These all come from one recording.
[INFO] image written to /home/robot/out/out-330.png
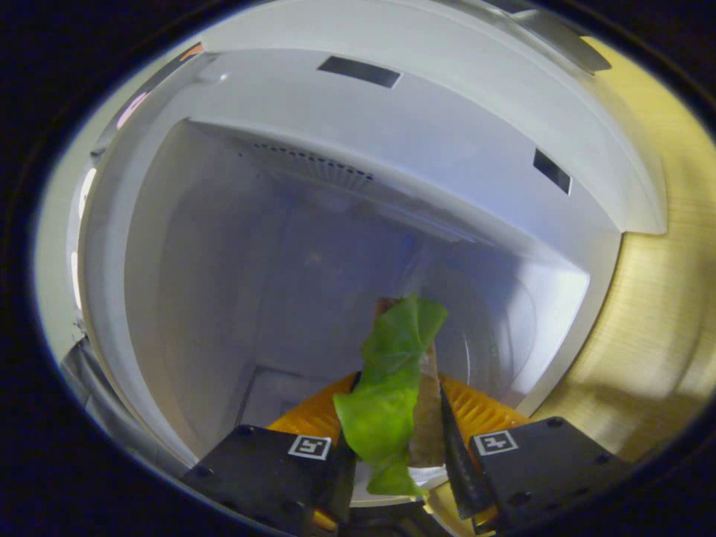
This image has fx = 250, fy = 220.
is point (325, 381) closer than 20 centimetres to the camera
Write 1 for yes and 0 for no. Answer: 0
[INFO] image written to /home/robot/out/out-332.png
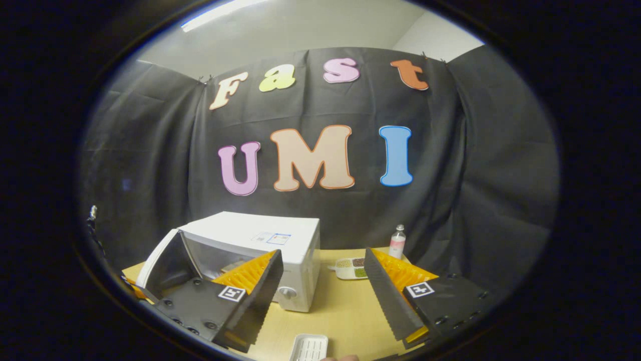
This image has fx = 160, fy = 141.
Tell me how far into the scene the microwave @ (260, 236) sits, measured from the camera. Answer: 38 centimetres
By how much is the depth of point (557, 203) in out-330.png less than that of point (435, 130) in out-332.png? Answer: 55 centimetres
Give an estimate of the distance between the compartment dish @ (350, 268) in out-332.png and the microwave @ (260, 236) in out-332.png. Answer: 40 centimetres
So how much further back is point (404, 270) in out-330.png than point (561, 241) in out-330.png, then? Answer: 25 centimetres
